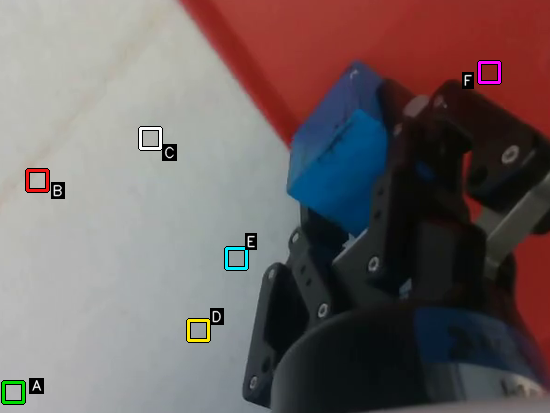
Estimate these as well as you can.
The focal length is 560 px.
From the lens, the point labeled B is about 13.6 inches away.
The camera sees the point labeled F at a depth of 11.2 inches.
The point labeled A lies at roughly 17.3 inches from the camera.
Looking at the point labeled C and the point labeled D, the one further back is the point labeled D.
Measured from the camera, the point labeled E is 14.1 inches away.
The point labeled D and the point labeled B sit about 5.6 inches from each other.
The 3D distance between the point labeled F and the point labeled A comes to 15.9 inches.
